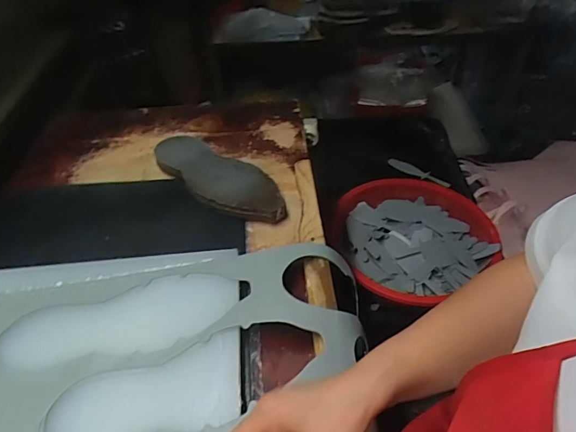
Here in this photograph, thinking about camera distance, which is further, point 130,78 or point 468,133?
point 468,133

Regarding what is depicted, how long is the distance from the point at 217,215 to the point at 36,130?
1.236ft

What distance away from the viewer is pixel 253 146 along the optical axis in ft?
2.514

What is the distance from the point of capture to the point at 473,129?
1.763 metres

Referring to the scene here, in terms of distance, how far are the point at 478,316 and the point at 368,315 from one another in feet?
2.295

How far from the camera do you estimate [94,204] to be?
0.664 m

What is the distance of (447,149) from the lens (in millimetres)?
1483

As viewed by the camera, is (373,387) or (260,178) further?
(260,178)

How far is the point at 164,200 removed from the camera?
0.654m

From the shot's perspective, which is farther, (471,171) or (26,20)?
(471,171)

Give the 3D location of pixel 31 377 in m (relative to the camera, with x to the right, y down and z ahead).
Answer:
(-0.257, 0.161, 0.446)

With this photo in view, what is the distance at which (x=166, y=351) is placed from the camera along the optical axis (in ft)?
1.523

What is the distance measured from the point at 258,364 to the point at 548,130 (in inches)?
67.87

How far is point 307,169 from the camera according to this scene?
2.294ft

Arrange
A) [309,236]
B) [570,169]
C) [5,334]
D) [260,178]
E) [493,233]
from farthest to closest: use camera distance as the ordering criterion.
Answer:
[570,169]
[493,233]
[260,178]
[309,236]
[5,334]

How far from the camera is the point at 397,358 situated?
321 millimetres

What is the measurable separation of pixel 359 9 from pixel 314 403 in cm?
134.5

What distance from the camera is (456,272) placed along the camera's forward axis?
37.85 inches

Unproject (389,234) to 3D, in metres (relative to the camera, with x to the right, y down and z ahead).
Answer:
(0.243, 0.045, 1.019)

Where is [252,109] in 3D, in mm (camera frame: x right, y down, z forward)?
(-70, -210, 858)

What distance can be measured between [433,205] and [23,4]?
1000 millimetres

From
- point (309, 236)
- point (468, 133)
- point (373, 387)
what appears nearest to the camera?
point (373, 387)

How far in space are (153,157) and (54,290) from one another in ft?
0.955
